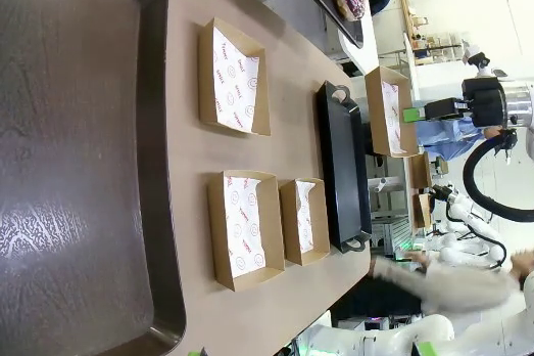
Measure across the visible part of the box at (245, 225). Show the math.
Actual size ≈ 15.7 cm
Endpoints: (240, 170), (251, 286)
Size in the image = √((251 − 240)² + (286 − 170)²) = 117 px
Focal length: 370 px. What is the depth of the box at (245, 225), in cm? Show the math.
Distance = focal length × actual size ÷ size in the image = 370 × 15.7 ÷ 117 = 49.6 cm
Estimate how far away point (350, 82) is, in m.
1.072
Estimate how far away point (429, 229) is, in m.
2.879
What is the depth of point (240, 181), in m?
0.496
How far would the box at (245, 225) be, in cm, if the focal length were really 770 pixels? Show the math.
Distance = focal length × actual size ÷ size in the image = 770 × 15.7 ÷ 117 = 103.3 cm
